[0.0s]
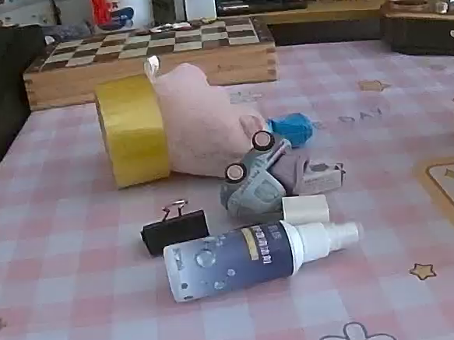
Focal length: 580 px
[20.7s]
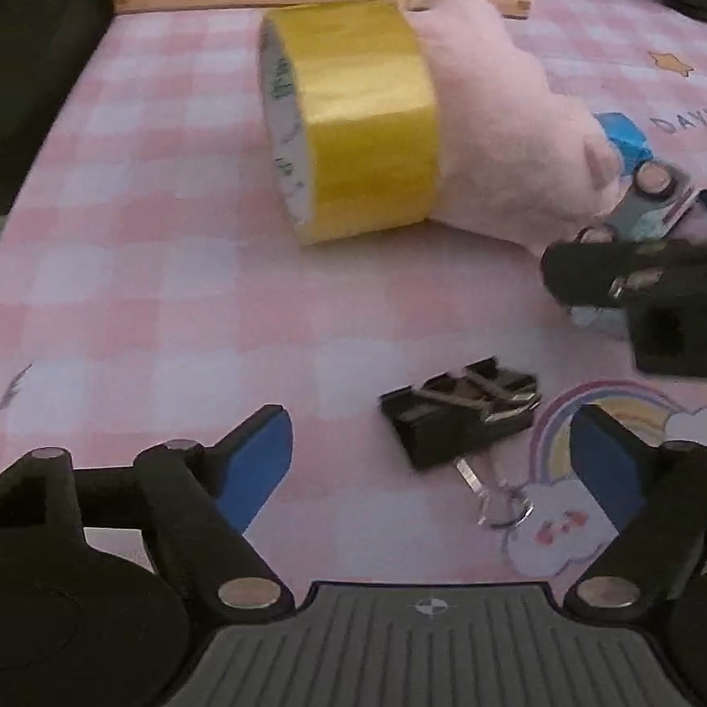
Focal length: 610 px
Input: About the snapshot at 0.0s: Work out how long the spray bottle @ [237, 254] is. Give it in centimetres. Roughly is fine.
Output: 12 centimetres.
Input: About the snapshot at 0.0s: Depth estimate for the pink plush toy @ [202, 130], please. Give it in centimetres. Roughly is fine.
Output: 42 centimetres.
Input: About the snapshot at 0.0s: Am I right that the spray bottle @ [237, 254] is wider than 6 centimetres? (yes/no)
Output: No.
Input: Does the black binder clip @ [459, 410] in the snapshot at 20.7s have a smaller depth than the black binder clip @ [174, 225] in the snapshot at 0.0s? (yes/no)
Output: Yes.
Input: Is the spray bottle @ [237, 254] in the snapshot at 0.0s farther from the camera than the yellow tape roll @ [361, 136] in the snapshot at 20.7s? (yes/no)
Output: Yes.
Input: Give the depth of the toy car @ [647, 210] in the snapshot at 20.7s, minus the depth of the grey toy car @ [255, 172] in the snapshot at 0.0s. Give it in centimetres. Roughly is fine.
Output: -20 centimetres.
